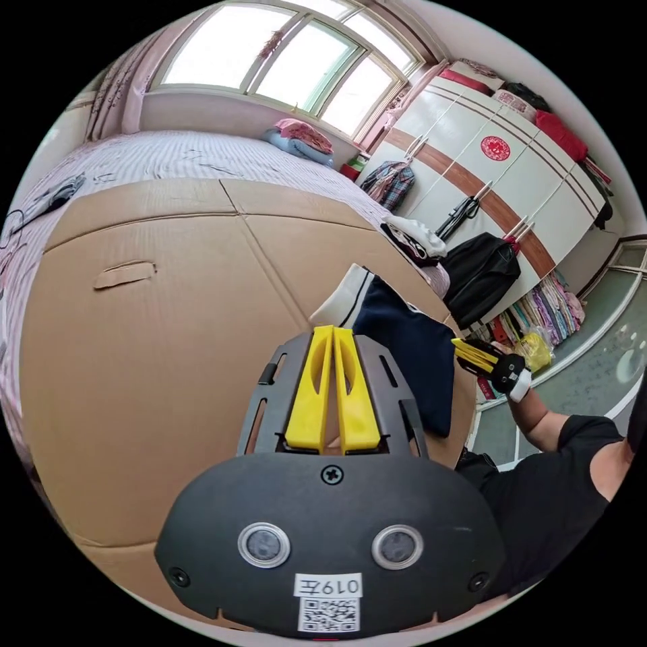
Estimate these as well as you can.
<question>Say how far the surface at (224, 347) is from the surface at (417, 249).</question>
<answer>44.2 inches</answer>
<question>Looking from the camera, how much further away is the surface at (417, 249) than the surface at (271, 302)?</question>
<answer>25.7 inches</answer>
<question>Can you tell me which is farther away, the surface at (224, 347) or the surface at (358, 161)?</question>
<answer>the surface at (358, 161)</answer>
